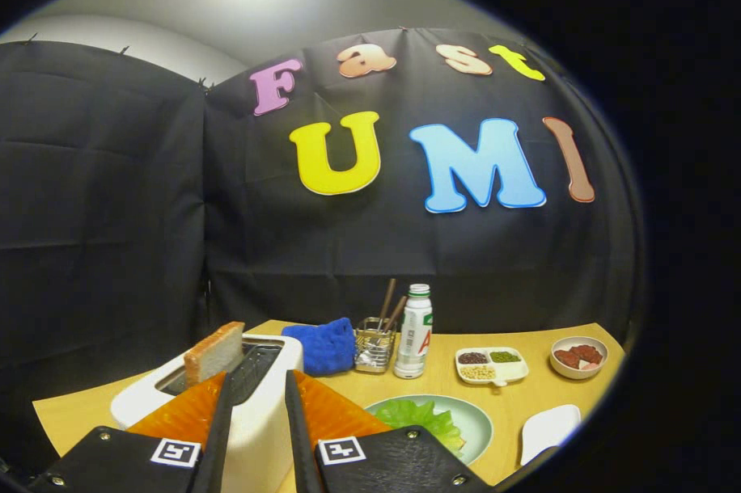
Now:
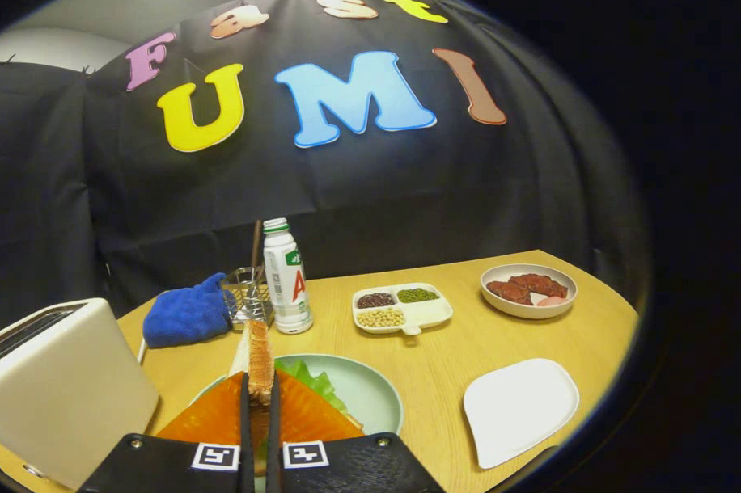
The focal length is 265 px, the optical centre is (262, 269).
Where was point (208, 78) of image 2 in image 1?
[344, 121]
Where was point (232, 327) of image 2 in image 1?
[354, 367]
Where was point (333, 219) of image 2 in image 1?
[447, 280]
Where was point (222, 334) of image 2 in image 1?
[344, 371]
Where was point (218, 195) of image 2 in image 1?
[347, 241]
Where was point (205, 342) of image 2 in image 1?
[329, 376]
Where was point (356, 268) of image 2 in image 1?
[455, 326]
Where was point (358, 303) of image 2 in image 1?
[460, 359]
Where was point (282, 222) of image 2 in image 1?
[426, 289]
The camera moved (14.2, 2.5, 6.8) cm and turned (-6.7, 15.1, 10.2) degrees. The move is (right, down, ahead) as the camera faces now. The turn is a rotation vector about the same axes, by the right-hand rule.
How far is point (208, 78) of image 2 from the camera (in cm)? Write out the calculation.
Match in image 1: (344, 121)
Lens distortion: too large to triangulate
Depth by eye ~ 59.4 cm
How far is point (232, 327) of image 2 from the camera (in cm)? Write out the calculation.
Match in image 1: (354, 367)
Lens distortion: too large to triangulate
Depth by eye ~ 48.5 cm
